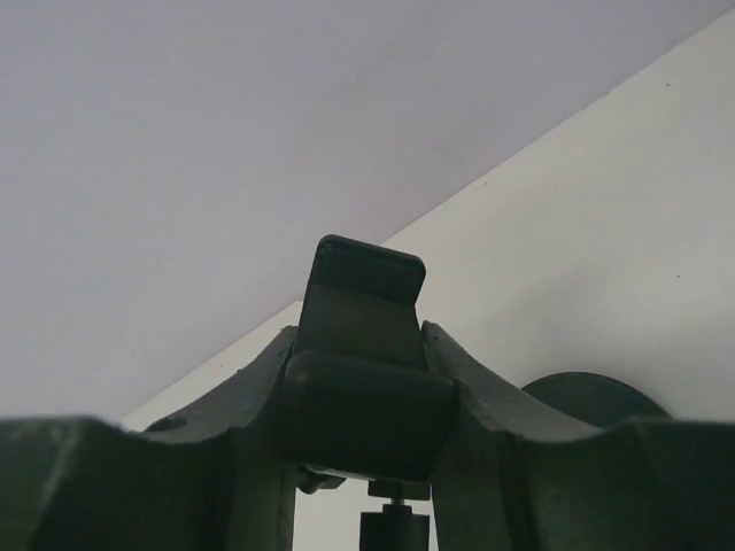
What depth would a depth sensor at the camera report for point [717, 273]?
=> Close to 23.2 centimetres.
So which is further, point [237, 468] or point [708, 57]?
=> That's point [708, 57].
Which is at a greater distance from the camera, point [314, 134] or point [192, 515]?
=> Point [314, 134] is the farther one.
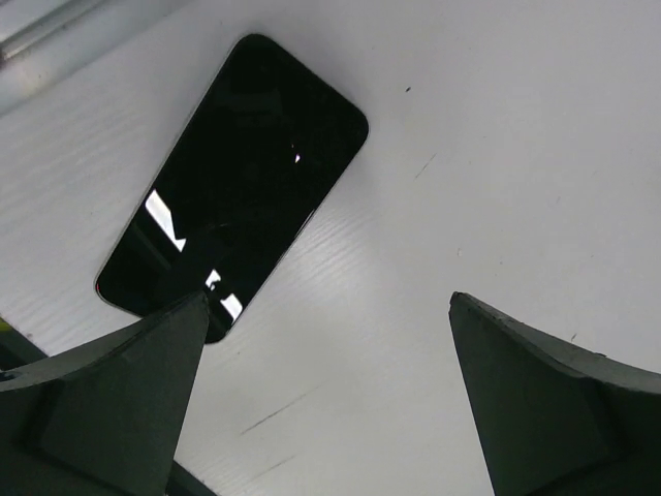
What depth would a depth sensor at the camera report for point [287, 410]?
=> Close to 25.7 centimetres.
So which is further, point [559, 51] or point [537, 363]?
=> That's point [559, 51].
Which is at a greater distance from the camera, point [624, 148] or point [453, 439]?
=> Point [453, 439] is the farther one.
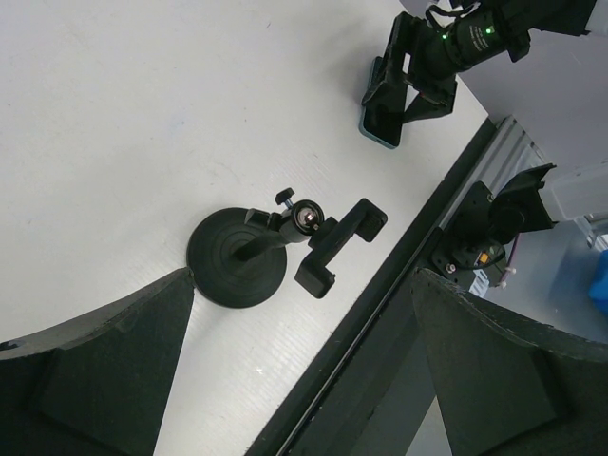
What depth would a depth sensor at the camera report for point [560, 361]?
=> Close to 6.3 centimetres.
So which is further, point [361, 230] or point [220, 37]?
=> That's point [220, 37].
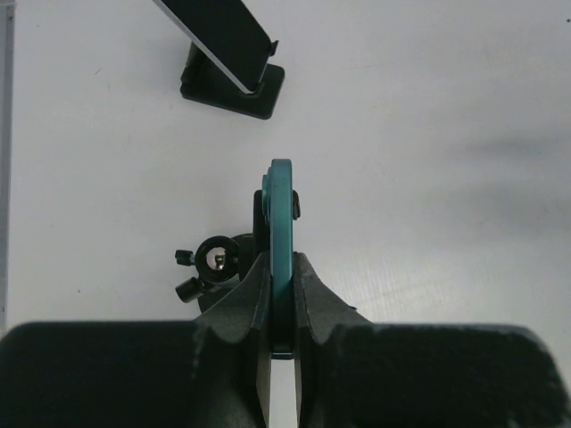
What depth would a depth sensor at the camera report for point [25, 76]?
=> Close to 42.6 centimetres.
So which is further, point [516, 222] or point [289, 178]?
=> That's point [516, 222].
